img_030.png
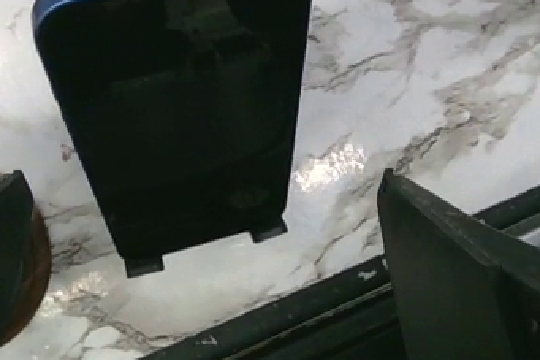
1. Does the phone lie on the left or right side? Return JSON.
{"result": "left"}
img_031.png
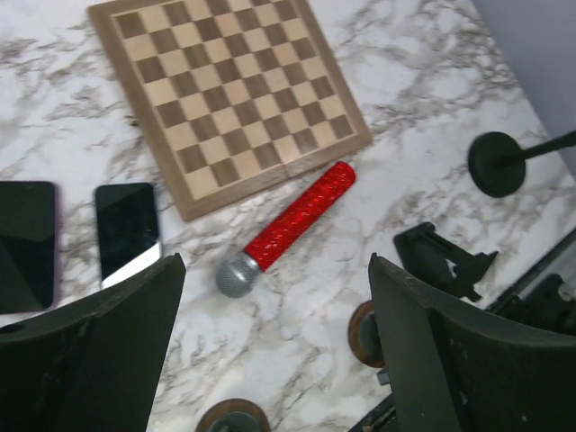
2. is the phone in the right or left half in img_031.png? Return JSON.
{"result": "left"}
